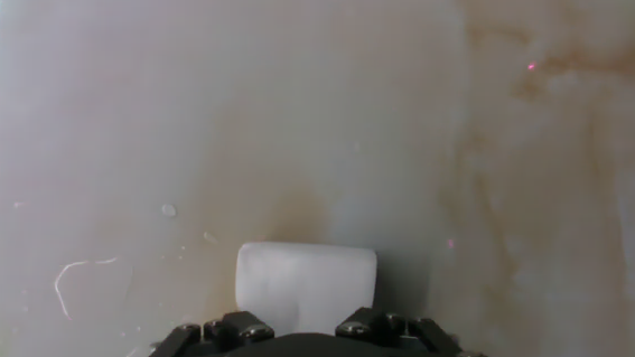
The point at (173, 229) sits 27.9 cm from the camera.
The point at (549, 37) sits 28.0 cm from the camera.
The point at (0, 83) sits 27.8 cm from the camera.
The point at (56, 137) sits 27.9 cm from the camera.
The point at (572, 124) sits 28.0 cm from the camera.
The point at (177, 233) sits 27.9 cm from the camera.
